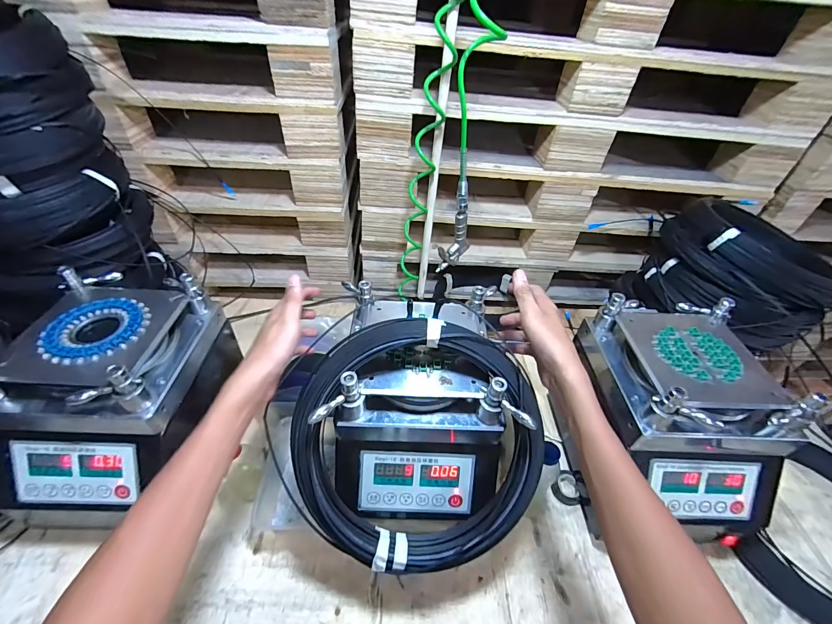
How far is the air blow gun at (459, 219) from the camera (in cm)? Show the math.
Edge pixels: (466, 177), (436, 272)
Actual size ≈ 19.3 cm
Size in pixels = √((466 − 436)² + (272 − 177)²) = 100 px
Focal length ≈ 350 px
Distance from the camera = focal length × actual size / size in pixels = 350 × 19.3 / 100 = 67.5 cm
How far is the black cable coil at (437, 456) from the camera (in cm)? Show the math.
Edge pixels: (417, 317), (417, 573)
Actual size ≈ 31.9 cm
Size in pixels = 573 − 317 = 256 px
Distance from the camera = focal length × actual size / size in pixels = 350 × 31.9 / 256 = 43.6 cm
